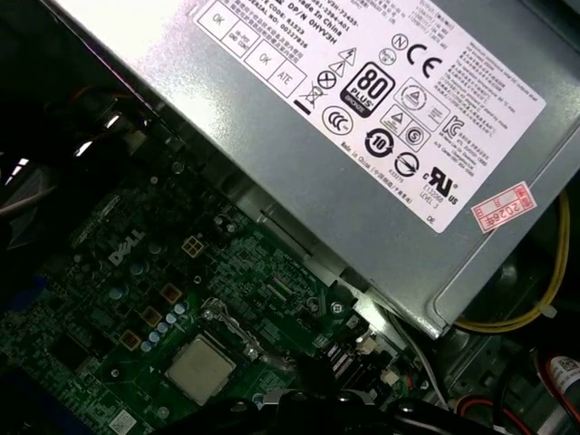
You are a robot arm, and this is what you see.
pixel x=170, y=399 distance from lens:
8.6 inches
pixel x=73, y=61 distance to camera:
5.6 inches
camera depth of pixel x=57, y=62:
5.5 inches
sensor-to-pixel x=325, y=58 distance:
3.4 inches
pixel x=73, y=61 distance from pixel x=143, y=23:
3.1 inches
